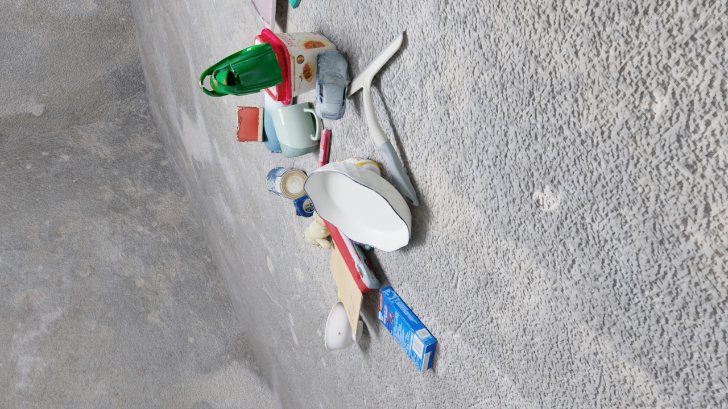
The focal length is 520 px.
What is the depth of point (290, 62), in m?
0.89
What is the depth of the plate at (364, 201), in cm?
89.6
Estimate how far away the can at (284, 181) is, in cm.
129.7
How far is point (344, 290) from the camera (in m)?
1.17
